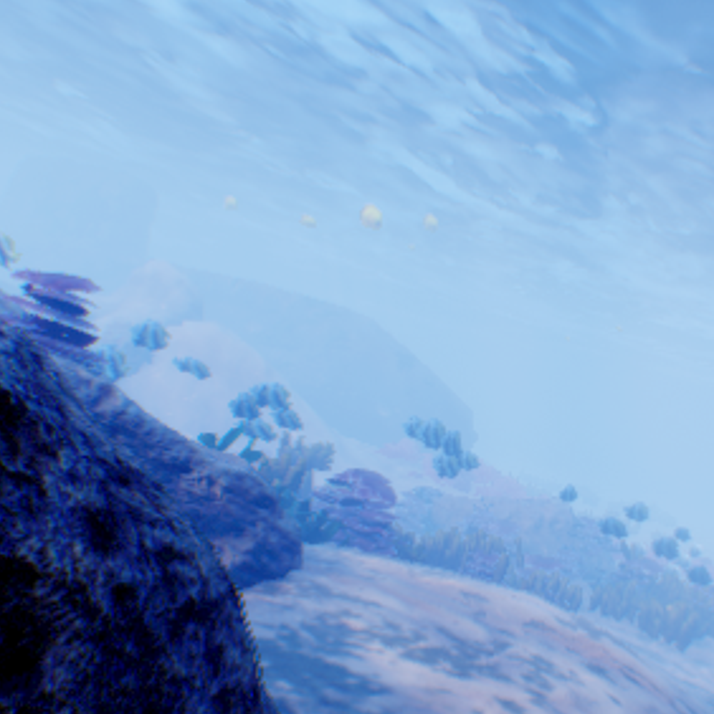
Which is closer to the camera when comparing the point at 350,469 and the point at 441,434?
the point at 350,469

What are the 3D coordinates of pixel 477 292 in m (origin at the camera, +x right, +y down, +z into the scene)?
(9.98, -4.97, 64.75)

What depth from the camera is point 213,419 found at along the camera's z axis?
25.2 meters

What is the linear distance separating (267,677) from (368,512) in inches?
271

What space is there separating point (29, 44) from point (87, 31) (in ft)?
16.9

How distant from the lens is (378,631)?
6.48 meters

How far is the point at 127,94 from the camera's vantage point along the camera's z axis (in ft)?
126

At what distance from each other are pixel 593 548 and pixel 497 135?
14384mm

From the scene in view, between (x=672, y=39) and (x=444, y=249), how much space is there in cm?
3320

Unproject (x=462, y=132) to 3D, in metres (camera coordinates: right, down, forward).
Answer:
(3.87, -7.65, 28.69)

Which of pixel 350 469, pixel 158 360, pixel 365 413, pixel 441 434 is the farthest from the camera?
pixel 365 413

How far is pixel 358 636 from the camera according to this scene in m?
6.29

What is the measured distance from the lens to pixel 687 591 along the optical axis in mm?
17505

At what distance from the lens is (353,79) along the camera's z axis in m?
27.2

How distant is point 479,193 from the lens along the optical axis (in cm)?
3564

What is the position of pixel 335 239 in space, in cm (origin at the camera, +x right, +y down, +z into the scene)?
(-92, -805, 5977)

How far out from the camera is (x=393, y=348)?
3771 cm

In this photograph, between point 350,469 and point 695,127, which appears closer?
point 350,469

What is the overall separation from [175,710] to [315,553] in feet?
25.3

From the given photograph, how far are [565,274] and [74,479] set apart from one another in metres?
47.5

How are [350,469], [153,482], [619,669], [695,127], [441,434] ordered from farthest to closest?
[695,127] → [441,434] → [350,469] → [619,669] → [153,482]

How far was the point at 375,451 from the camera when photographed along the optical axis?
29368mm

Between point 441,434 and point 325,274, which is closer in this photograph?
point 441,434
